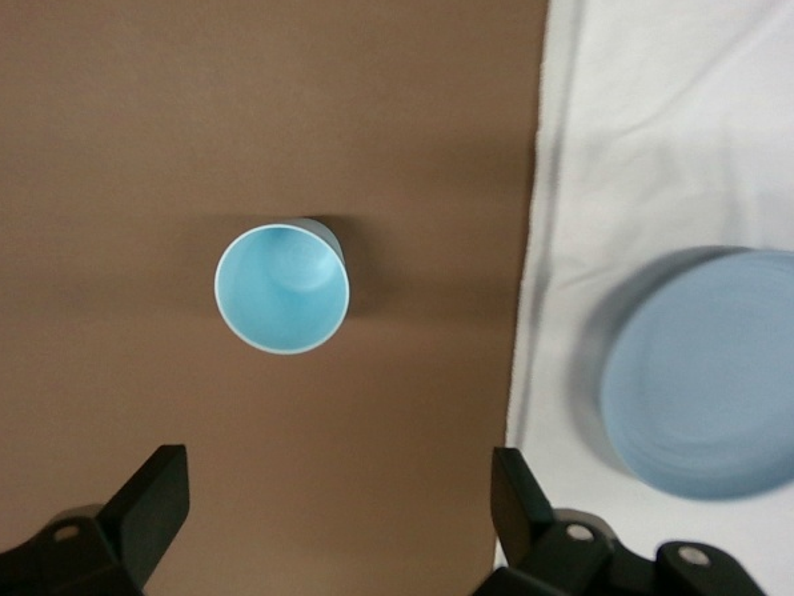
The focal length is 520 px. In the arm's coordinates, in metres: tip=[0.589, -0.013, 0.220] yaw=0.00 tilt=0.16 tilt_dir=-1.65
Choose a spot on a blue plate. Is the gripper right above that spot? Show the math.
Blue plate: at (697, 386)
Where the gripper would land: (361, 294)
Gap right in the image: about 0.251 m
Gap up in the image: about -0.074 m
Image right, in the arm's axes = (cos(yaw), sin(yaw)) = (cos(0.00), sin(0.00)) = (1.000, 0.000)
Image up, in the arm's axes = (-sin(yaw), cos(yaw)) = (0.000, 1.000)
Move = gap right * image right + gap up * image up = 0.251 * (1.000, 0.000) + (-0.074) * (0.000, 1.000) = (0.251, -0.074) m
New position = tip + move = (0.589, -0.013) + (0.251, -0.074) = (0.840, -0.087) m
Length of the move = sqrt(0.251^2 + (-0.074)^2) = 0.262 m
Lined up (within 0.02 m)? 0.262 >= 0.02, so no
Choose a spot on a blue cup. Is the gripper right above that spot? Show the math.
Blue cup: at (280, 282)
Where the gripper would land: (361, 294)
Gap right in the image: about -0.057 m
Gap up in the image: about 0.011 m
Image right, in the arm's axes = (cos(yaw), sin(yaw)) = (cos(0.00), sin(0.00)) = (1.000, 0.000)
Image up, in the arm's axes = (-sin(yaw), cos(yaw)) = (0.000, 1.000)
Move = gap right * image right + gap up * image up = -0.057 * (1.000, 0.000) + 0.011 * (0.000, 1.000) = (-0.057, 0.011) m
New position = tip + move = (0.589, -0.013) + (-0.057, 0.011) = (0.532, -0.002) m
Length of the move = sqrt((-0.057)^2 + 0.011^2) = 0.058 m
Lined up (within 0.02 m)? 0.058 >= 0.02, so no
